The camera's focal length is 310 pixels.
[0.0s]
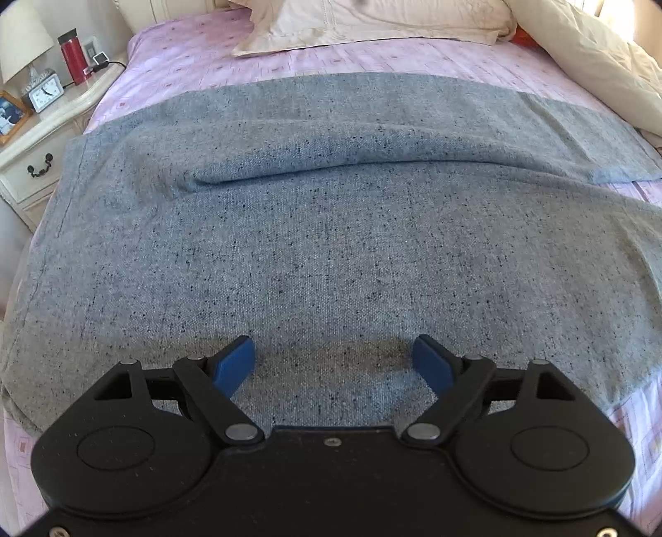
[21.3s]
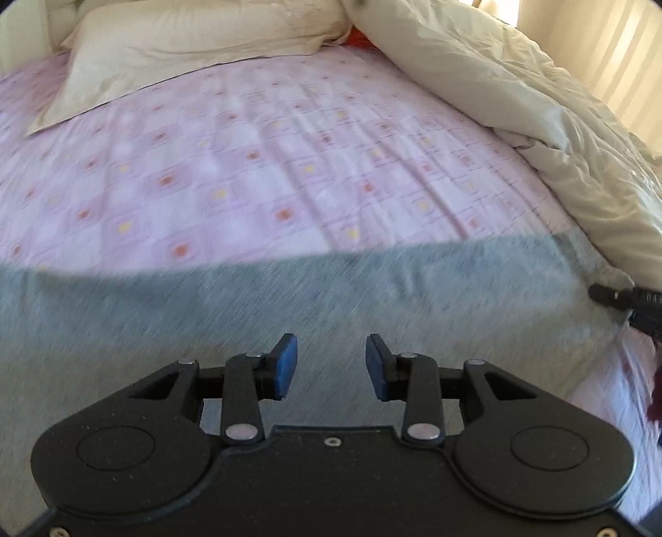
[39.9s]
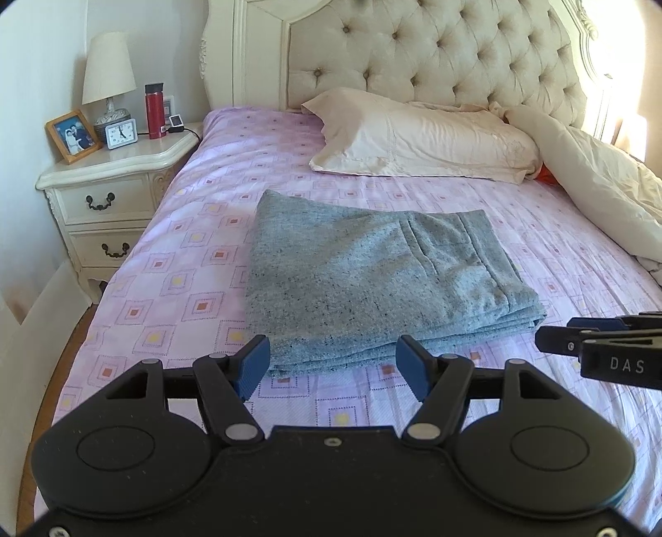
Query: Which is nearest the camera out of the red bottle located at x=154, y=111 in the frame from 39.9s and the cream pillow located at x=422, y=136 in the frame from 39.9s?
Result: the cream pillow
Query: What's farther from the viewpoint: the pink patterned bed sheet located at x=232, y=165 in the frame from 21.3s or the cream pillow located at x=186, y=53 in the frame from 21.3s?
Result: the cream pillow
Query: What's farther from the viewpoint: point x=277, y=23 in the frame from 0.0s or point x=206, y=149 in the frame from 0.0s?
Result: point x=277, y=23 in the frame from 0.0s
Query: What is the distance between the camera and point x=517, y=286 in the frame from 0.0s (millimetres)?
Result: ~156 millimetres
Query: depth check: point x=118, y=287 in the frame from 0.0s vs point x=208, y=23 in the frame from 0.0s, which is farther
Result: point x=208, y=23 in the frame from 0.0s
